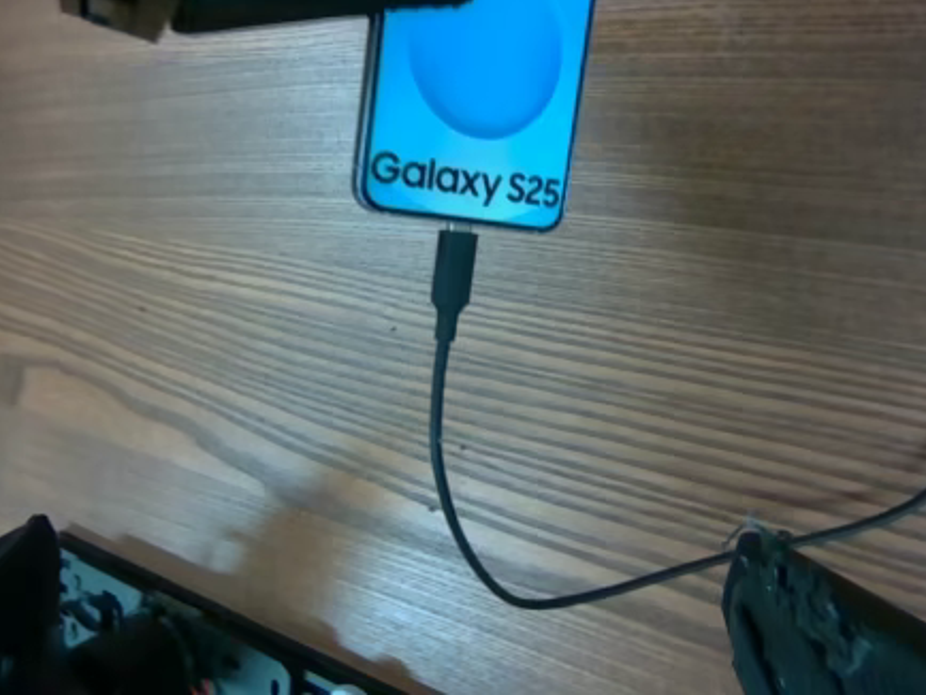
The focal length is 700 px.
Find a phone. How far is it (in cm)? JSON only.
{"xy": [474, 65], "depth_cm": 19.7}
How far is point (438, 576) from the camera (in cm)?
37.4
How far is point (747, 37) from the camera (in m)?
0.293
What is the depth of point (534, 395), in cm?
34.4
